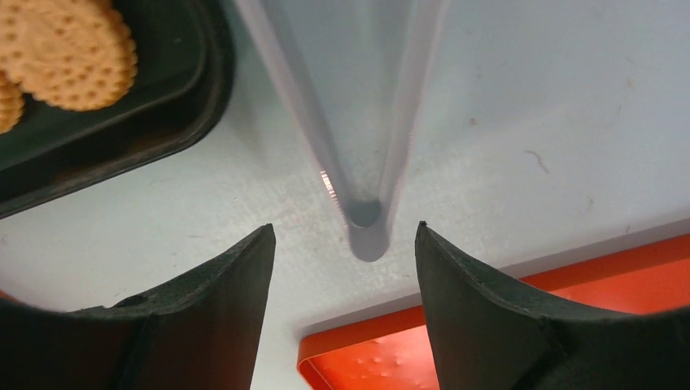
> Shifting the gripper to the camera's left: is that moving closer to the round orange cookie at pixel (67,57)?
yes
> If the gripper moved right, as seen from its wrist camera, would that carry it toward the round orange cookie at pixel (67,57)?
no
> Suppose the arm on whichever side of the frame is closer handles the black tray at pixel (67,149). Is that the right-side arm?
no
